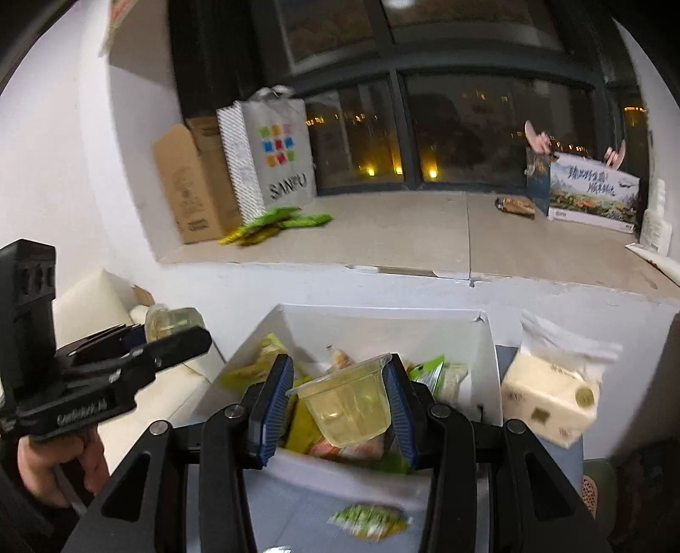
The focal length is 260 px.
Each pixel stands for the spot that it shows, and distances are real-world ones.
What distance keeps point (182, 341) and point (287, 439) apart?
17.5 centimetres

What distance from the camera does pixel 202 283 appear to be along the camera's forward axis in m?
0.64

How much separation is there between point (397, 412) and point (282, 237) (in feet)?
1.84

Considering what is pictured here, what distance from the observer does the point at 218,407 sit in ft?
0.80

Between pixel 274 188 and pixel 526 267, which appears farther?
pixel 274 188

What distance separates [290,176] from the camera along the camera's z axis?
0.80 m

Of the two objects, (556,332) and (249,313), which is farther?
(249,313)

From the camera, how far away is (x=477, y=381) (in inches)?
10.23

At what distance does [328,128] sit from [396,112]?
10.21 inches

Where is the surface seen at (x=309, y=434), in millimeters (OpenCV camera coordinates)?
(-27, 148, 247)

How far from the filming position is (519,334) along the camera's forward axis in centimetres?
32.7

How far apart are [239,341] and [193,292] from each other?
200mm

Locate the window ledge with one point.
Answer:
[404,234]

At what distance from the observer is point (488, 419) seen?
182 millimetres

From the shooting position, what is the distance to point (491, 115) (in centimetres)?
54.0

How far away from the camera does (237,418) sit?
2.80 inches

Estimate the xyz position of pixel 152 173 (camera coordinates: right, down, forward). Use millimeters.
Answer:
(-605, -399, 642)

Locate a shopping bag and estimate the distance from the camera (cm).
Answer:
[276, 158], 73.1 cm

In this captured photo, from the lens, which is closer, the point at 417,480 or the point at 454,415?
the point at 454,415
